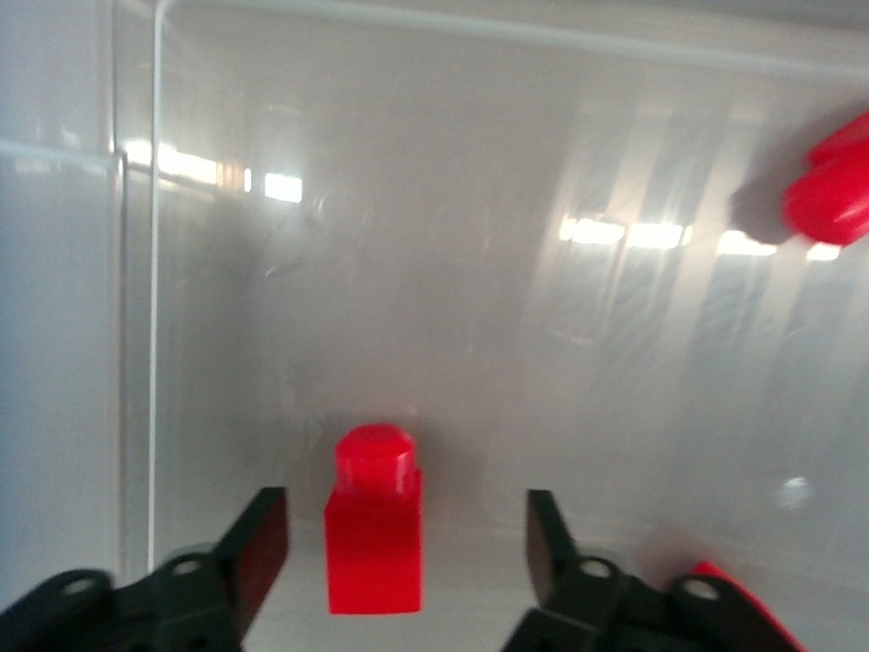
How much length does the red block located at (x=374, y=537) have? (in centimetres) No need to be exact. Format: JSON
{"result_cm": 6}
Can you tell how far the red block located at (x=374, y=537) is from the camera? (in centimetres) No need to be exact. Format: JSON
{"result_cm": 16}
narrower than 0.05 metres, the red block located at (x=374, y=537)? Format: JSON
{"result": true}
